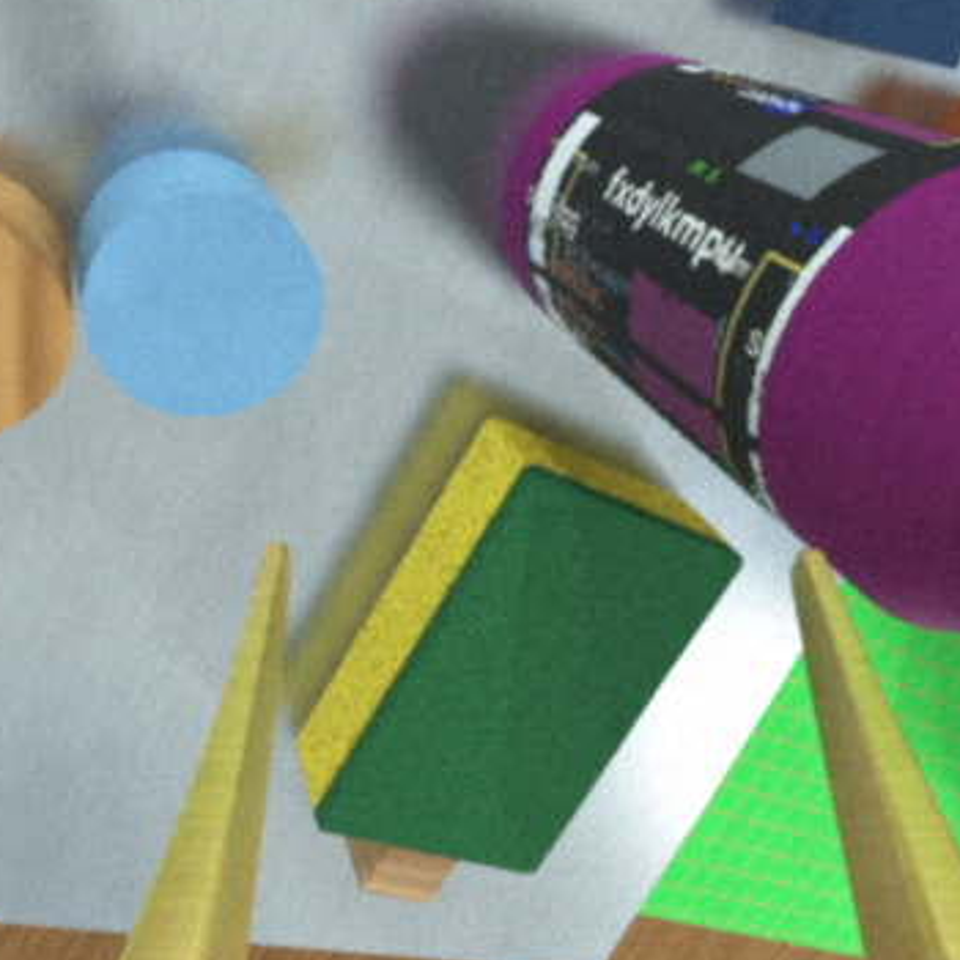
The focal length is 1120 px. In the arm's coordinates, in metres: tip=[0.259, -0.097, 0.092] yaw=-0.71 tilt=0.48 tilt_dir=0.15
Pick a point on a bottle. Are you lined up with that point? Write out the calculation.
Bottle: at (942, 363)
Going straight down, the gripper lands at: (323, 255)
Error right in the picture ≈ 0.051 m
Error up in the picture ≈ 0.022 m (measured in the arm's xy plane; from this camera angle, the point appears below the landing spot)
Picture right, in the arm's axes = (cos(yaw), sin(yaw)) = (cos(-0.71), sin(-0.71)) = (0.758, -0.652)
Picture up, in the arm's axes = (-sin(yaw), cos(yaw)) = (0.652, 0.758)
Move = error right × picture right + error up × picture up = 0.051 × (0.758, -0.652) + 0.022 × (0.652, 0.758) = (0.053, -0.017) m
New position = tip + move = (0.259, -0.097) + (0.053, -0.017) = (0.312, -0.114) m
Distance to move = √(0.053² + (-0.017)²) = 0.056 m
Lined up (within 0.02 m)? 0.056 ≥ 0.02, so no
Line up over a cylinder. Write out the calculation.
Cylinder: at (196, 286)
Going straight down, the gripper lands at: (323, 255)
Error right in the picture ≈ -0.031 m
Error up in the picture ≈ 0.007 m (measured in the arm's xy plane; from this camera angle, the point appears below the landing spot)
Picture right, in the arm's axes = (cos(yaw), sin(yaw)) = (cos(-0.71), sin(-0.71)) = (0.758, -0.652)
Picture up, in the arm's axes = (-sin(yaw), cos(yaw)) = (0.652, 0.758)
Move = error right × picture right + error up × picture up = -0.031 × (0.758, -0.652) + 0.007 × (0.652, 0.758) = (-0.019, 0.026) m
New position = tip + move = (0.259, -0.097) + (-0.019, 0.026) = (0.240, -0.071) m
Distance to move = √((-0.019)² + 0.026²) = 0.032 m
Lined up to begin with (within 0.02 m)? 0.032 ≥ 0.02, so no
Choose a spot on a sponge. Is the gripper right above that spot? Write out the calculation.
Sponge: at (511, 654)
Going straight down, the gripper lands at: (323, 255)
Error right in the picture ≈ 0.036 m
Error up in the picture ≈ -0.096 m
Picture right, in the arm's axes = (cos(yaw), sin(yaw)) = (cos(-0.71), sin(-0.71)) = (0.758, -0.652)
Picture up, in the arm's axes = (-sin(yaw), cos(yaw)) = (0.652, 0.758)
Move = error right × picture right + error up × picture up = 0.036 × (0.758, -0.652) + (-0.096) × (0.652, 0.758) = (-0.035, -0.096) m
New position = tip + move = (0.259, -0.097) + (-0.035, -0.096) = (0.224, -0.193) m
Distance to move = √((-0.035)² + (-0.096)²) = 0.102 m
Lined up (within 0.02 m)? 0.102 ≥ 0.02, so no
